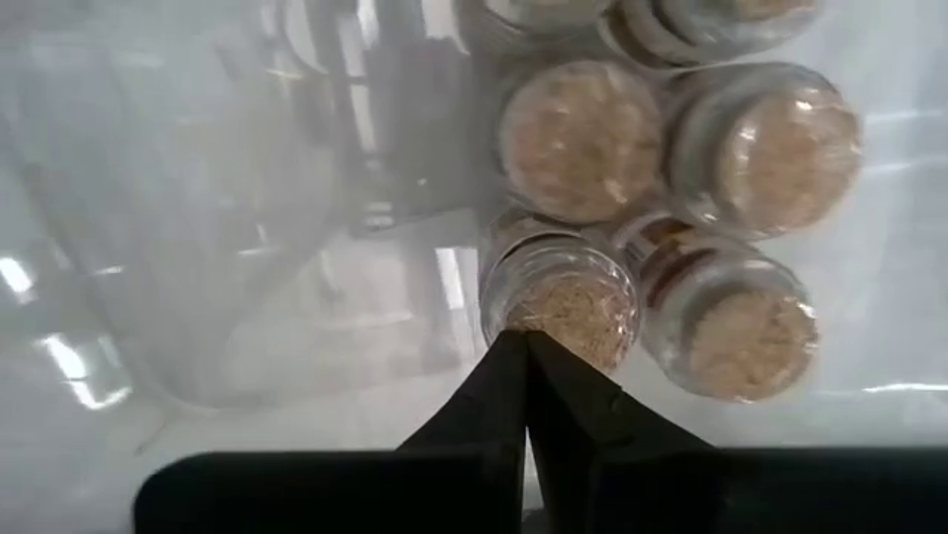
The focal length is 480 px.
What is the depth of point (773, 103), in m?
0.095
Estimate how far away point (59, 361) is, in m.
0.179
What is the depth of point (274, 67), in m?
0.148
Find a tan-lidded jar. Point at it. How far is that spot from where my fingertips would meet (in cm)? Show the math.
Where the fingertips would meet: at (528, 350), depth: about 10.9 cm
Tan-lidded jar: at (729, 338), depth: about 11.2 cm
Ahead = object depth - fingertip depth = 11.2 - 10.9 = 0.3 cm
Right of the fingertips: about 4.7 cm
Down from the fingertips: about -0.2 cm
Distance = sqrt(ahead^2 + right^2 + down^2) = sqrt(0.3^2 + 4.7^2 + (-0.2)^2) = 4.7 cm
